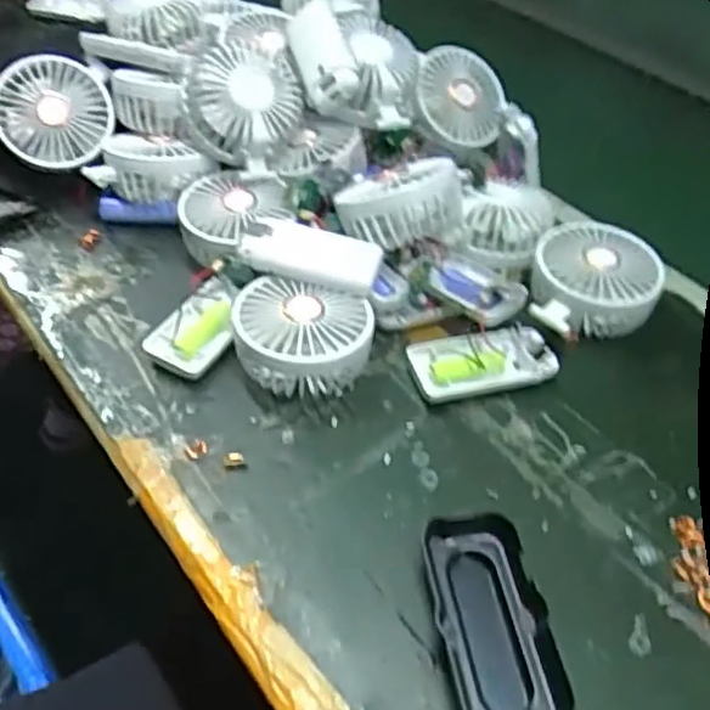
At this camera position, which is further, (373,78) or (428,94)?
(428,94)

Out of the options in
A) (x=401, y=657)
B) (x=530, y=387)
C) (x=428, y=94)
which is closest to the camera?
(x=401, y=657)

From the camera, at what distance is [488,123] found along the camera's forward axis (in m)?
0.590

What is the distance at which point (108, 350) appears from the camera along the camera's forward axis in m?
0.490

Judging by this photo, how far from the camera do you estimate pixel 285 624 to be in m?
0.366

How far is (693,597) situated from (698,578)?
11mm

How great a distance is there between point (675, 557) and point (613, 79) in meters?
0.578

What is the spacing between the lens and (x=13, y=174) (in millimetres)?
602

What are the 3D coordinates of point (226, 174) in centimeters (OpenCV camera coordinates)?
(-9.8, -13.7, 55.2)

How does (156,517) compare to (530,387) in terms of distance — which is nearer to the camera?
(156,517)

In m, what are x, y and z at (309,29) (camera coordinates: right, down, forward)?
(-0.037, -0.264, 0.589)

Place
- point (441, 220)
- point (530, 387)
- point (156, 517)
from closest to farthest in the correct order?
point (156, 517)
point (530, 387)
point (441, 220)

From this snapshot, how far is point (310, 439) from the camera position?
0.441 metres

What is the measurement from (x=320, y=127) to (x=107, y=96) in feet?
0.565

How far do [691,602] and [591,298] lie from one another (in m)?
0.191

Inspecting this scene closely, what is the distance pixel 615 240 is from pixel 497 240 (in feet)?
0.268

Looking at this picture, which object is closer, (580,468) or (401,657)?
(401,657)

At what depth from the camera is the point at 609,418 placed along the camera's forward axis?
45.5 centimetres

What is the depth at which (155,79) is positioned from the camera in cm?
56.3

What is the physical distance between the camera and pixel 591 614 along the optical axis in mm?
368

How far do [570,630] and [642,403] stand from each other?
16.7cm

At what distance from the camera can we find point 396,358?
48.7 centimetres

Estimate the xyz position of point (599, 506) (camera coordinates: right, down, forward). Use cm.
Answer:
(14.0, 8.6, 41.4)
